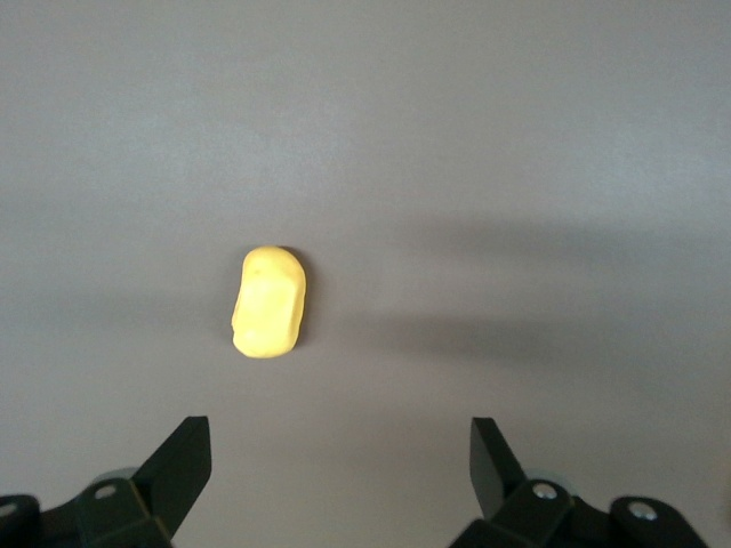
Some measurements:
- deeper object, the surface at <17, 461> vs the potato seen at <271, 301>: the surface at <17, 461>
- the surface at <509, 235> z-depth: 0.37 metres
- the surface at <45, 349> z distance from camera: 0.41 metres
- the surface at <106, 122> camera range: 0.37 metres
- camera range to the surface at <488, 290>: 0.38 metres
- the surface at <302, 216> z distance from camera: 0.37 metres
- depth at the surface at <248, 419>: 0.41 metres
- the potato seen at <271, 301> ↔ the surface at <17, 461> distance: 0.33 metres
